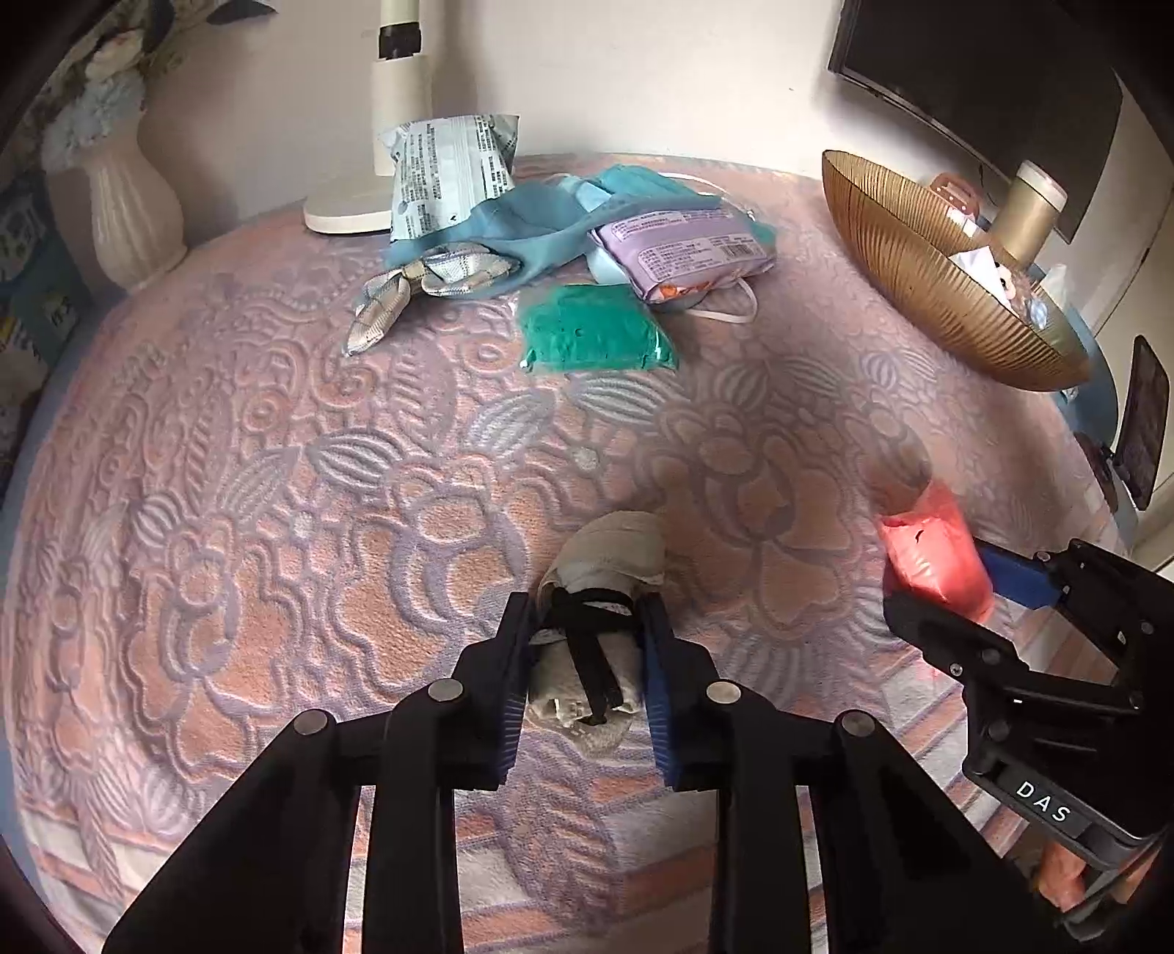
real length of the green packet near (x=595, y=331)? 5.2 cm
What's the distance to the green packet near (x=595, y=331) from the camera position? 15.6 cm
Would you say the purple tissue pack near (x=690, y=250) or the teal cloth near (x=544, y=221) is farther from the camera? The teal cloth
Checking: how far is the grey-blue wrapper near (x=448, y=169) from my camera right now? 18.7 cm
In this picture, how far from the camera is the plaid bow near (x=461, y=268)? 16.5 cm
